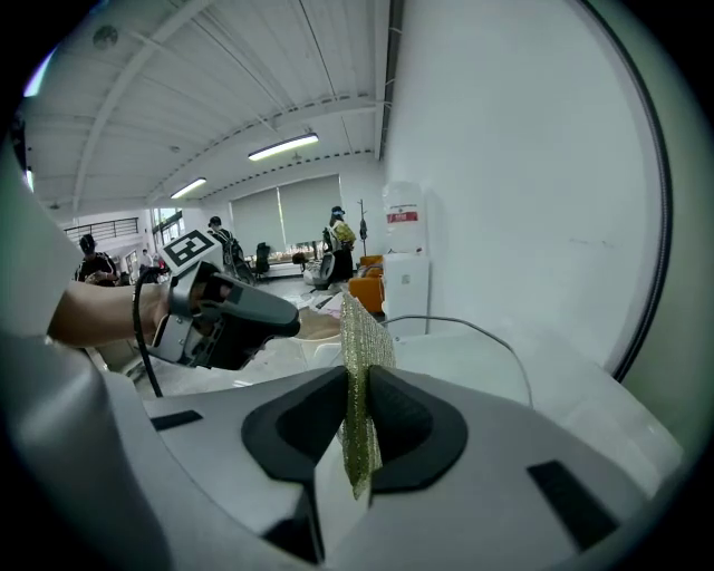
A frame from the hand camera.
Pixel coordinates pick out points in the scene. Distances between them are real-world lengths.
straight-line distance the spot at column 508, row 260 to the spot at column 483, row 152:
360 mm
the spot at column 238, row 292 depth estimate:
154 mm
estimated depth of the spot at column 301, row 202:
3896 mm
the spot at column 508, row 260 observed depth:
384 mm
